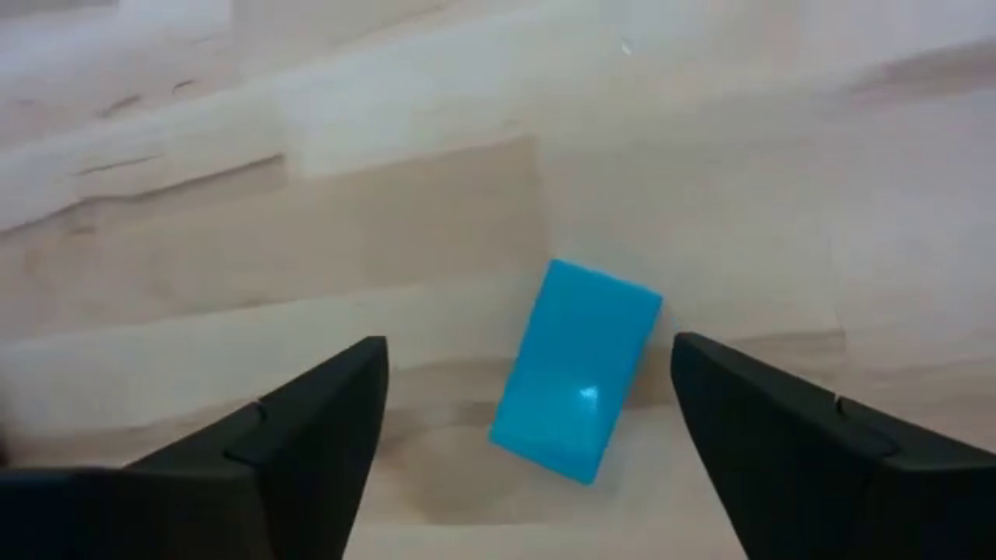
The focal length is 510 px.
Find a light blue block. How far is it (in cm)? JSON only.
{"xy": [579, 371], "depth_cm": 16.1}
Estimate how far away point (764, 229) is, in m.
0.159
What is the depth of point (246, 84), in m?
0.204
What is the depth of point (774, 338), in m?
0.159
